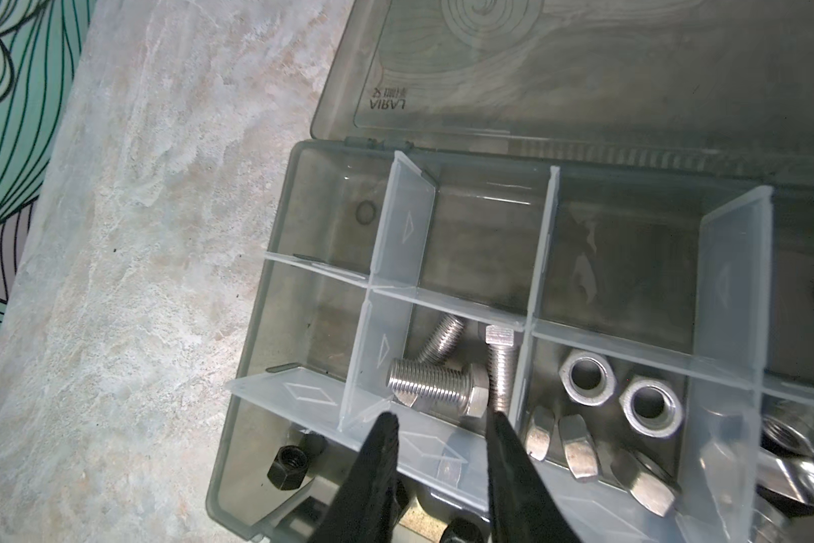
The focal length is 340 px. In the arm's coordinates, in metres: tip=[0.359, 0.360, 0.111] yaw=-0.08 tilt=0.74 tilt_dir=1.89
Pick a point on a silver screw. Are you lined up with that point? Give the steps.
Silver screw: pixel (440, 384)
Where the gripper would land if lowered straight down: (491, 376)
Error right in the image ~ -0.025 m
Error up in the image ~ -0.003 m
Image right, in the arm's axes = (cos(yaw), sin(yaw)) = (cos(-0.08), sin(-0.08)) = (0.997, -0.080)
Image up, in the arm's axes = (-sin(yaw), cos(yaw)) = (0.080, 0.997)
Move = error right * image right + error up * image up = -0.025 * (0.997, -0.080) + (-0.003) * (0.080, 0.997) = (-0.025, -0.001) m
Target = tip + move = (0.359, 0.360) + (-0.025, -0.001) = (0.334, 0.359) m
Length of the move = sqrt((-0.025)**2 + (-0.001)**2) = 0.025 m
Lined up (within 0.02 m)? 0.025 >= 0.02, so no
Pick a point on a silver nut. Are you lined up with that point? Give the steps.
Silver nut: pixel (594, 394)
Where the gripper would land if lowered straight down: (491, 376)
Error right in the image ~ 0.049 m
Error up in the image ~ -0.006 m
Image right, in the arm's axes = (cos(yaw), sin(yaw)) = (cos(-0.08), sin(-0.08)) = (0.997, -0.080)
Image up, in the arm's axes = (-sin(yaw), cos(yaw)) = (0.080, 0.997)
Move = error right * image right + error up * image up = 0.049 * (0.997, -0.080) + (-0.006) * (0.080, 0.997) = (0.048, -0.010) m
Target = tip + move = (0.359, 0.360) + (0.048, -0.010) = (0.407, 0.350) m
Length of the move = sqrt(0.048**2 + (-0.010)**2) = 0.049 m
Lined up (within 0.02 m)? 0.049 >= 0.02, so no
